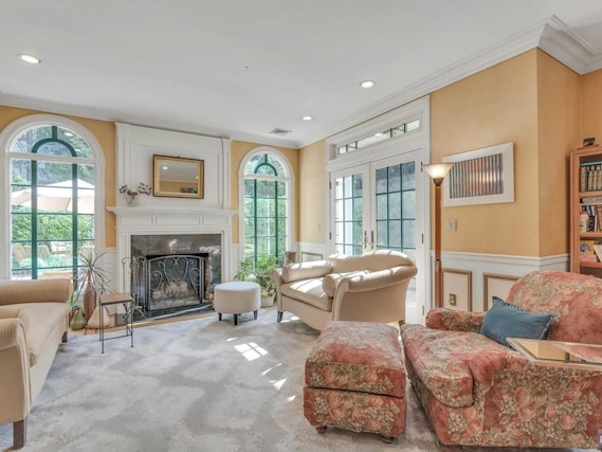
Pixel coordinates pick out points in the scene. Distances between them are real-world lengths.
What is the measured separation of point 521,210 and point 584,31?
57.9 inches

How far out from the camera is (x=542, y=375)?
61.6 inches

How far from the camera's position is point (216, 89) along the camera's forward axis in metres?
3.63

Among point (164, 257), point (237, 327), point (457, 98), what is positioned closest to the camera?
point (457, 98)

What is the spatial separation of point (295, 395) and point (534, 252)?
7.20ft

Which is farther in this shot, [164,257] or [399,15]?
[164,257]

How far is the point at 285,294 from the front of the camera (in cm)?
390

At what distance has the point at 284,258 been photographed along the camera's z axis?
5413 millimetres

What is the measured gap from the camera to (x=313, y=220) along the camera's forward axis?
5.53 metres

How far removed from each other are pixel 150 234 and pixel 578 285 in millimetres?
4623

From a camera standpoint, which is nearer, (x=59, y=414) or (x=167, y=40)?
(x=59, y=414)

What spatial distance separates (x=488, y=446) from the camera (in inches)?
65.3

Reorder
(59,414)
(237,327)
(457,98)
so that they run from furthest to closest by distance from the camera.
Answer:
(237,327) > (457,98) > (59,414)

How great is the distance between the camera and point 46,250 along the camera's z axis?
4.19 metres

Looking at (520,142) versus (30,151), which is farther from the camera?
(30,151)

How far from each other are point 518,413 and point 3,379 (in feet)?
8.71

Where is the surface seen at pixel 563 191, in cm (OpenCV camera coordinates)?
(232, -31, 285)

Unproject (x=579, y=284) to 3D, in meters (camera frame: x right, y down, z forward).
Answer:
(1.59, 0.33, 1.84)

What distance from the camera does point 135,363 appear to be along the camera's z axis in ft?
9.41

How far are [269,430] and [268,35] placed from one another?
2794 millimetres

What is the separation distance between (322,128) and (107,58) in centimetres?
292

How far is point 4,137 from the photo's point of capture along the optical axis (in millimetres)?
3886

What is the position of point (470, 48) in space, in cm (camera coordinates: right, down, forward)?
(147, -154, 281)
